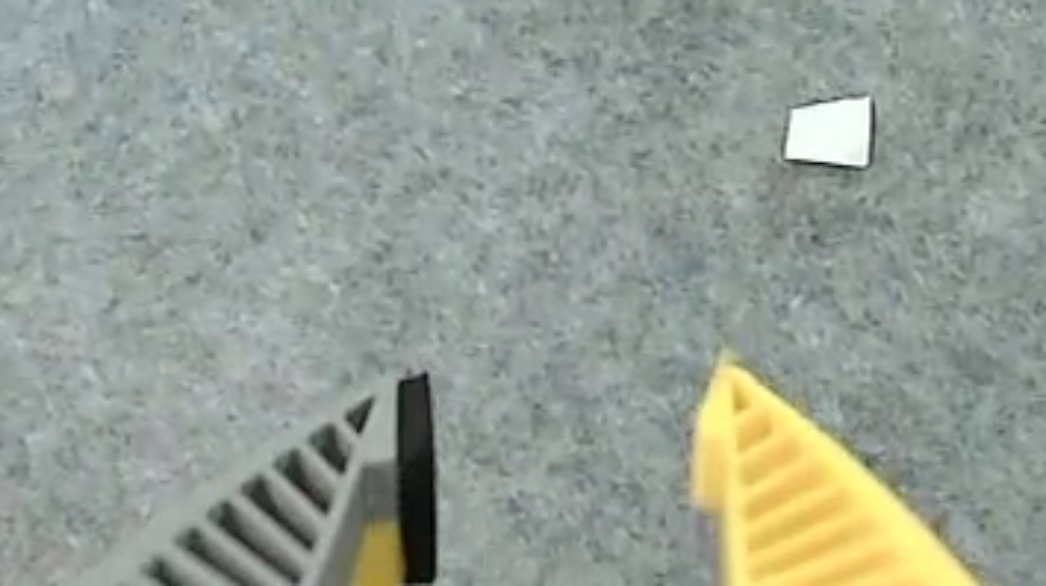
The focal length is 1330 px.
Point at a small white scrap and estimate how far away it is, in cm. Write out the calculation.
Pixel: (829, 133)
Opposite edges: (785, 132), (873, 132)
Apparent size = 873 − 785 = 88 px
Real size ≈ 1.5 cm
Depth = focal length × real size ÷ apparent size = 1330 × 1.5 ÷ 88 = 22.7 cm
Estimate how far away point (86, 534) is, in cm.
24.1
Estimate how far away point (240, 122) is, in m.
0.261
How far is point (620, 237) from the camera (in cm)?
23.5
